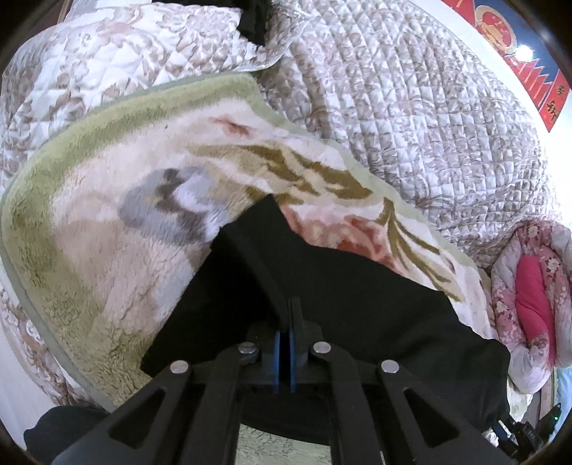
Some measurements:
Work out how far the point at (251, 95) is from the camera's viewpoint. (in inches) 12.0 in
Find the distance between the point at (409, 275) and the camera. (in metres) 0.275 m
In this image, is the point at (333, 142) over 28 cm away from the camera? Yes
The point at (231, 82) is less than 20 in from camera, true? Yes
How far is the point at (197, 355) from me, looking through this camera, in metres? 0.106 m
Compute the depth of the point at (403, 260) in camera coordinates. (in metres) 0.295 m
